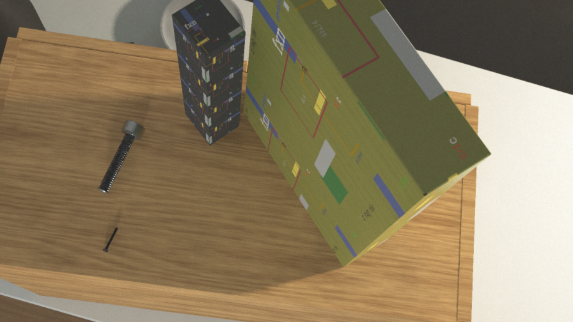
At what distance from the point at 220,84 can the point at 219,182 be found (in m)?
0.15

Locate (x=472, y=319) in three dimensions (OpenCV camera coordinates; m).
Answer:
(0.280, 0.239, 1.025)

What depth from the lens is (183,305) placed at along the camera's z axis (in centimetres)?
85.5

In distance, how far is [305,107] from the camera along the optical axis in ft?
1.77

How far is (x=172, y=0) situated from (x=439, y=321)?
26.37 inches

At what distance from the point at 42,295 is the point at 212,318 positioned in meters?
0.24

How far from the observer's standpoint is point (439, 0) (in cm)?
132.3

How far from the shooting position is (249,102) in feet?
2.27

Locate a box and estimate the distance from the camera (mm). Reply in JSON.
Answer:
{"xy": [210, 66], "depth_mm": 544}

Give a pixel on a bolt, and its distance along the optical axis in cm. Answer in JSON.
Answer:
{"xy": [131, 135], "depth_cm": 70.6}

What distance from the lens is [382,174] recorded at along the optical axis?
0.46 metres

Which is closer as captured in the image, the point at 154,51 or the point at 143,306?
the point at 154,51

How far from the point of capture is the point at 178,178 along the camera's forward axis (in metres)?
0.71

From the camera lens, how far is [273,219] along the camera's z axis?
2.325 ft

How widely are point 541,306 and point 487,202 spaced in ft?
0.58

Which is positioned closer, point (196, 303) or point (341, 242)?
point (341, 242)

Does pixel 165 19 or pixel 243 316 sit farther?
pixel 165 19

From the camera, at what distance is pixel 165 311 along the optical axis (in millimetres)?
985

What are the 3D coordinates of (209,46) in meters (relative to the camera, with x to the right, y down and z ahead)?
(-0.059, -0.088, 0.525)
